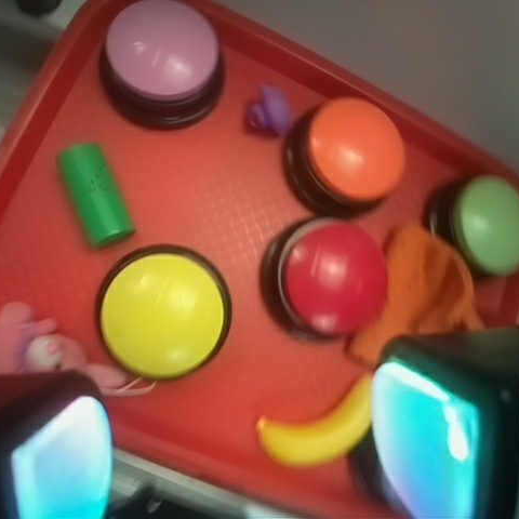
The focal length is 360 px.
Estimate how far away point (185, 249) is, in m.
0.226
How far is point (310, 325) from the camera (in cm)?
23.2
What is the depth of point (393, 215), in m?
0.274
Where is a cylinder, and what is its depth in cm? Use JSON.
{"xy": [96, 199], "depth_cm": 20.7}
